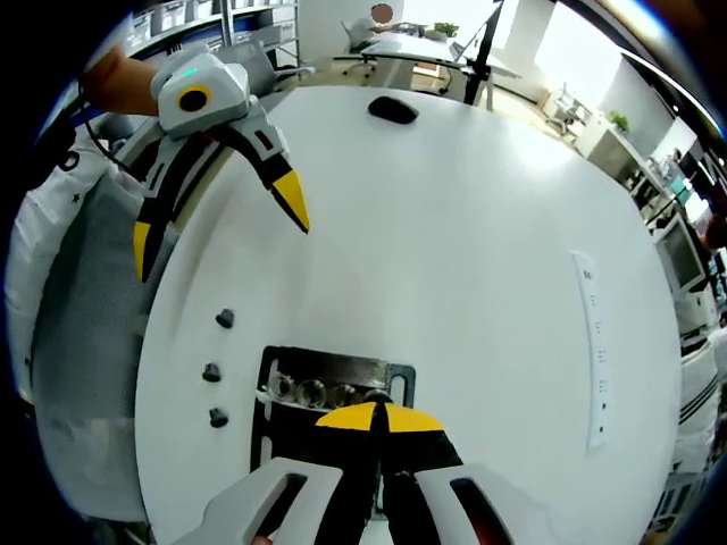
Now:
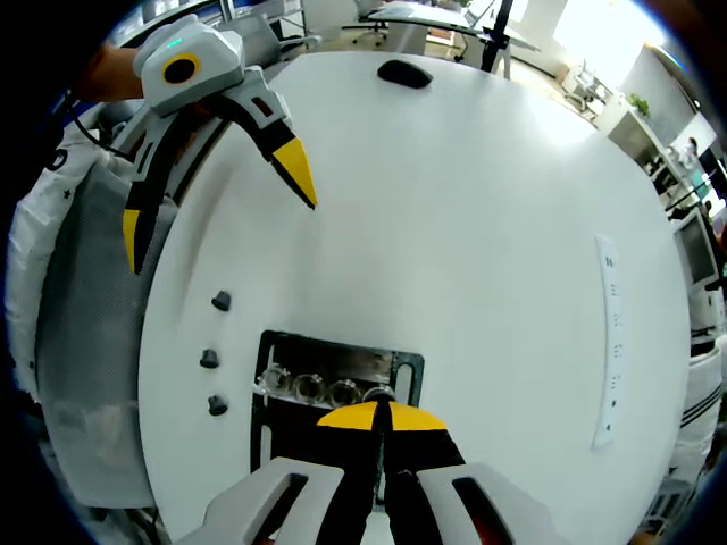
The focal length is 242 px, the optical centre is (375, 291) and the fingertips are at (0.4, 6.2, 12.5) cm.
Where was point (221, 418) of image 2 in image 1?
[222, 431]
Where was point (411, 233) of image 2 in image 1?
[397, 254]
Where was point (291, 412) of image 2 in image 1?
[293, 417]
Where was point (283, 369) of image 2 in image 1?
[287, 376]
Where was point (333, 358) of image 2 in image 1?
[332, 366]
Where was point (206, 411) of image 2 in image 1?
[207, 423]
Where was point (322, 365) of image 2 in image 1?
[322, 372]
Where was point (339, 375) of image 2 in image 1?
[338, 381]
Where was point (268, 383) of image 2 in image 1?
[273, 389]
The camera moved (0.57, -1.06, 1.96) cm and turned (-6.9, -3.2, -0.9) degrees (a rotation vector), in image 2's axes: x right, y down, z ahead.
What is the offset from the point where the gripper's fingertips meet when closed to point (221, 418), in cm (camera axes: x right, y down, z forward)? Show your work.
Match in image 1: (222, 431)
Lens distortion: too large to triangulate
Estimated depth: about 17.0 cm
Right of the camera: about -14.4 cm
Down from the camera: about 12.0 cm
Offset = (right, down, depth) - fingertips = (-14.4, 12.0, 17.0) - (0.4, 6.2, 12.5) = (-14.8, 5.8, 4.5) cm
Is that point where the fingertips would close? no
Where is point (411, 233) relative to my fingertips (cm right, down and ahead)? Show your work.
Match in image 1: (397, 254)
Lens distortion: small
With the camera's turn undone = (397, 254) rotated by (6.9, 3.2, 0.9) degrees = (412, 224)
Disparity in y = 224 - 233 = -9 px, too small to triangulate
Estimated depth: about 22.0 cm
Right of the camera: about 3.4 cm
Down from the camera: about -5.4 cm
Offset = (right, down, depth) - fingertips = (3.4, -5.4, 22.0) - (0.4, 6.2, 12.5) = (3.0, -11.6, 9.5) cm
Is that point where the fingertips would close? no
